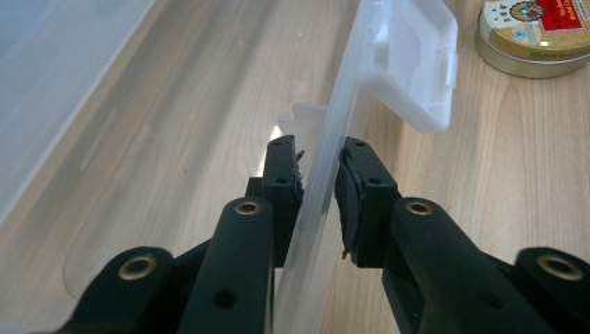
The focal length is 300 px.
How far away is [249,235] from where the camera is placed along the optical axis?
6.7 centimetres

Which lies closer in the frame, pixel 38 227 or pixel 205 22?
pixel 38 227

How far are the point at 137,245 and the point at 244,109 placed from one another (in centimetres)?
11.9

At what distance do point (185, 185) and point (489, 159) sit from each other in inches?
7.50

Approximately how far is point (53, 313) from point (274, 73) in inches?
8.64

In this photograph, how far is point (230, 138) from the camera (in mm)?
218

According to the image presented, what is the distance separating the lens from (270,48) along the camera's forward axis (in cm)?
25.2

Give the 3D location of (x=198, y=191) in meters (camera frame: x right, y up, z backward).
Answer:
(-0.065, -0.016, -0.204)

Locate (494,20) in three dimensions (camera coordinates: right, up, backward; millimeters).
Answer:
(124, 91, -186)

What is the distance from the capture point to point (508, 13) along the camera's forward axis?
0.185 m

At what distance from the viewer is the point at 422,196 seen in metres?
0.171

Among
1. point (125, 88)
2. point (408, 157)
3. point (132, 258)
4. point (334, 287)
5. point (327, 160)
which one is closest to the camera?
point (132, 258)

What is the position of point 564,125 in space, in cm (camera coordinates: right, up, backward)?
(15.4, 2.4, -17.1)

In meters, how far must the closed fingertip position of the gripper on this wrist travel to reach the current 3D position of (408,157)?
0.092

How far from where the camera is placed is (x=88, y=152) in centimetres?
24.0

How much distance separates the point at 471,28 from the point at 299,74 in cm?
12.8

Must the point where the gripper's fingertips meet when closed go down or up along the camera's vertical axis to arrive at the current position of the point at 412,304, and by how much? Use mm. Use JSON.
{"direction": "down", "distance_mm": 29}

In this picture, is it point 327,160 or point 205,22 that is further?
point 205,22

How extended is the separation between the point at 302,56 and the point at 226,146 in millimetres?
95

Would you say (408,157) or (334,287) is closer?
(334,287)

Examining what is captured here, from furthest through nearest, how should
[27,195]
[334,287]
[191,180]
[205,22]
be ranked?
[205,22] > [27,195] > [191,180] > [334,287]

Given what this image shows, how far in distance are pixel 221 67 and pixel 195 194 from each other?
0.374 ft

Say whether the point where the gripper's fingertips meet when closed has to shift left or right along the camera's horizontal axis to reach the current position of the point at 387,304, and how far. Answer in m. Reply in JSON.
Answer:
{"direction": "right", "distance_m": 0.036}

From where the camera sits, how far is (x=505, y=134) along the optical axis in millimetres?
176

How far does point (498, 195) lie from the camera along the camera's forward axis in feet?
0.532

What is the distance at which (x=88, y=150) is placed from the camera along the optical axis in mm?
240

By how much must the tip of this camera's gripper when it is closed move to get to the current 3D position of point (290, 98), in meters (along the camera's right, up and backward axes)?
(-0.014, 0.053, -0.112)
